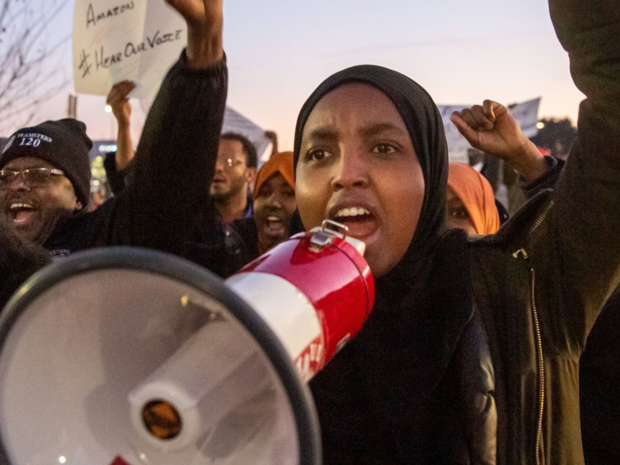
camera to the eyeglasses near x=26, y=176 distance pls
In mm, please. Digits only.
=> 2379
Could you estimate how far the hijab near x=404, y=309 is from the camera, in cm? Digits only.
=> 142
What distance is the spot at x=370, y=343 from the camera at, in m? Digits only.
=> 1.41
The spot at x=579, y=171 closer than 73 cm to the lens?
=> No.
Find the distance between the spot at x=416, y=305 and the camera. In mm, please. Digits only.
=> 1421
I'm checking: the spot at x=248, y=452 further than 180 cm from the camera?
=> No.
